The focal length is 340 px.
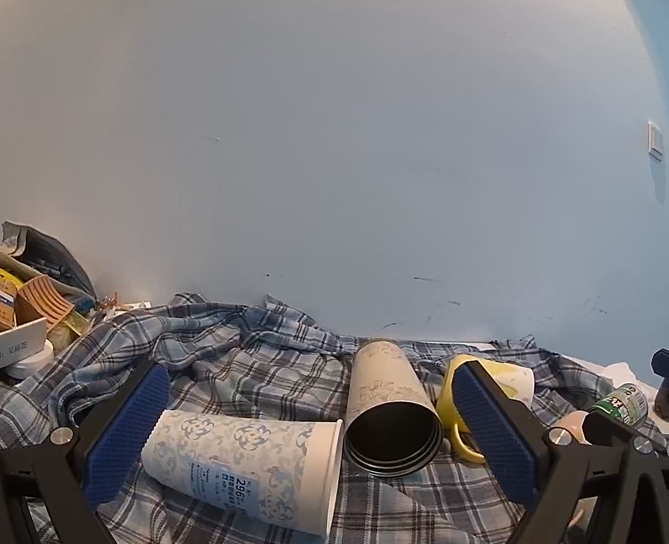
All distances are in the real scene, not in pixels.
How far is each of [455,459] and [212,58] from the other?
63.2 cm

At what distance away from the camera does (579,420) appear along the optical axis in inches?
8.56

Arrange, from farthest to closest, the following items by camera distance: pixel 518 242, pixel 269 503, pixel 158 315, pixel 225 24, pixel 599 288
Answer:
pixel 599 288 → pixel 518 242 → pixel 225 24 → pixel 158 315 → pixel 269 503

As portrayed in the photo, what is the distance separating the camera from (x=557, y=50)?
0.492 m

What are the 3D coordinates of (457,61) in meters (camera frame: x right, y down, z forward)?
(0.220, -0.362, 0.485)

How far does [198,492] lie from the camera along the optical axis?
180 mm

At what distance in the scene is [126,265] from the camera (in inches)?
19.89

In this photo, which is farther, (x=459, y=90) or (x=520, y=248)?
(x=520, y=248)

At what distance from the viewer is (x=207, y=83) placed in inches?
17.91

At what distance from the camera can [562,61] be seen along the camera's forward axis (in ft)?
1.638

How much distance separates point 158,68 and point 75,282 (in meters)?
0.382

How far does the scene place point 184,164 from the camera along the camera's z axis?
48.1 centimetres

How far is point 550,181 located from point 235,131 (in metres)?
0.582

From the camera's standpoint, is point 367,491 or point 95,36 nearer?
point 367,491

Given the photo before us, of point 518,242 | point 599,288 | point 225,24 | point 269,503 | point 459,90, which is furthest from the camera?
point 599,288

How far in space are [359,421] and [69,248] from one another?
0.568m

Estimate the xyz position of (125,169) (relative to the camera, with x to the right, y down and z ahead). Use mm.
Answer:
(-342, -169, 469)

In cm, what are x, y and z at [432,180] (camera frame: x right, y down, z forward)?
(16.2, -14.8, 53.1)

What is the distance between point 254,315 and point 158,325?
0.164 m

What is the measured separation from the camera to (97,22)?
38.8 centimetres

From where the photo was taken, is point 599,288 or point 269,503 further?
point 599,288

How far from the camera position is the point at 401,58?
47.7 centimetres

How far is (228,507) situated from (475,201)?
0.555 m
